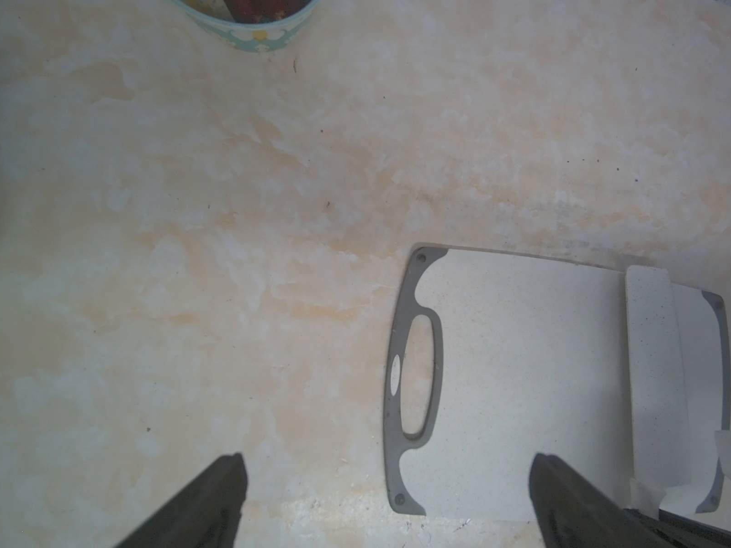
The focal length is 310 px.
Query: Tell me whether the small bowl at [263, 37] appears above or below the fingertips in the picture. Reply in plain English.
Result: In the picture, the small bowl at [263, 37] is above the fingertips.
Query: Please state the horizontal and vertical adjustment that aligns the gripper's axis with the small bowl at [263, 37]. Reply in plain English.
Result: It's 71 mm left and 131 mm up in the gripper's frame.
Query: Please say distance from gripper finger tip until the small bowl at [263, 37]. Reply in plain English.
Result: It's 232 mm.
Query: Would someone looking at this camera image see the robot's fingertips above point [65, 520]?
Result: Yes.
